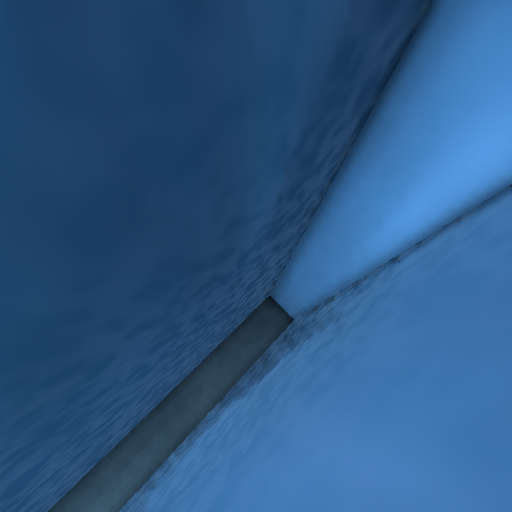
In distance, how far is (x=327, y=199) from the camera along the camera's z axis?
397 millimetres

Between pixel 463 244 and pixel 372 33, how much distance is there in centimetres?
18.4

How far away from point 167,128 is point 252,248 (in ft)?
0.71

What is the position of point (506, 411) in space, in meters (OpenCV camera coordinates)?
(0.083, 0.052, 0.072)

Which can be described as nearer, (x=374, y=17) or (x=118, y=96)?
(x=118, y=96)

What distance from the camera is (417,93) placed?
0.22m

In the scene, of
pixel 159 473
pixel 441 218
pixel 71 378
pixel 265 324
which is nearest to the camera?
pixel 71 378

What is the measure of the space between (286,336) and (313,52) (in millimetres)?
730

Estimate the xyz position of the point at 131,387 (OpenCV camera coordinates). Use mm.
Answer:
(-204, 215, 353)

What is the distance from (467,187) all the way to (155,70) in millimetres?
315

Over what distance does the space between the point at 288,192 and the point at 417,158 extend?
16.0 cm

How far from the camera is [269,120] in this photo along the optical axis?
135 millimetres

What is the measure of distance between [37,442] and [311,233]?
51.2cm

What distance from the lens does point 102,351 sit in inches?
7.47

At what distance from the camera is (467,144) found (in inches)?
8.54

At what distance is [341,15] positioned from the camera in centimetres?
11.7

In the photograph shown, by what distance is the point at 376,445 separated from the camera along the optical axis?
10.2 cm

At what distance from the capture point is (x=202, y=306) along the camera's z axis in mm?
322

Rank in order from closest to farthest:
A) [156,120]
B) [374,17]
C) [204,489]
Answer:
[156,120], [374,17], [204,489]

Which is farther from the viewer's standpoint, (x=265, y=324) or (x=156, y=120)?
(x=265, y=324)

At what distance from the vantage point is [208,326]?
0.47 m

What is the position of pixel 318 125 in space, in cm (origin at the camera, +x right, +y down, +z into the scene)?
(5.4, -11.3, 18.7)

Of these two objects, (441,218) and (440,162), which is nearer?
(440,162)
